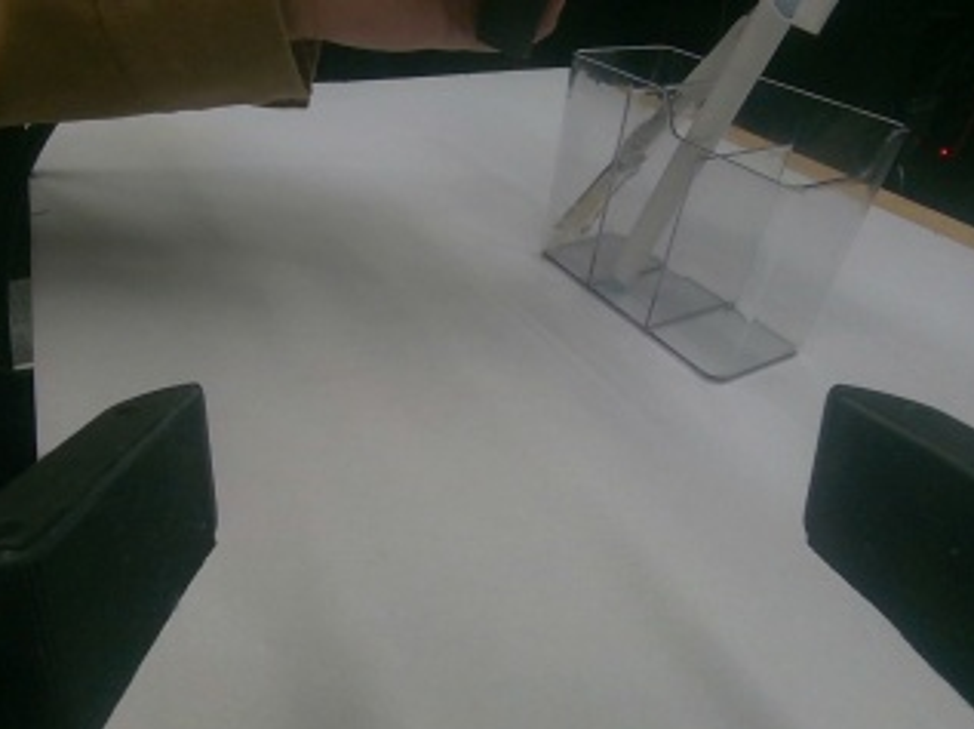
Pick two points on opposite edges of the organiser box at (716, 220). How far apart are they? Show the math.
True size ≈ 12.8 cm
Edge pixels: (556, 167), (839, 261)
Size in the image = √((839 - 556)² + (261 - 167)²) = 298 px
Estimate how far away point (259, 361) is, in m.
0.268
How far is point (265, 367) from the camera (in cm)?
26.4
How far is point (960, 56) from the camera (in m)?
1.804
